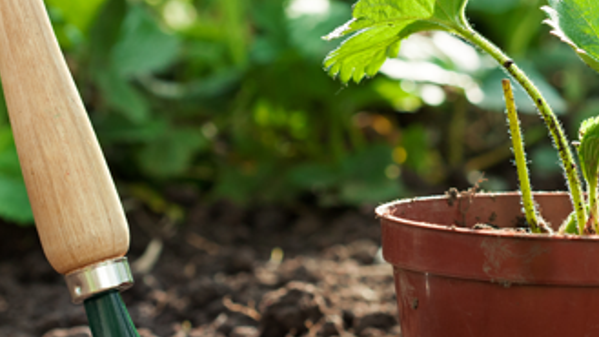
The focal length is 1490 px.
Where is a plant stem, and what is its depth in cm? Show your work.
Location: (543, 113)
Edges: (470, 28), (587, 219)
Size in pixels = √((587 - 470)² + (219 - 28)²) = 224 px
Actual size ≈ 6.7 cm
Distance = focal length × actual size / size in pixels = 1490 × 6.7 / 224 = 44.6 cm
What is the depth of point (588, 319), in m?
0.424
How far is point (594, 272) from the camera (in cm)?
41.9
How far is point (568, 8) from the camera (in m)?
0.430
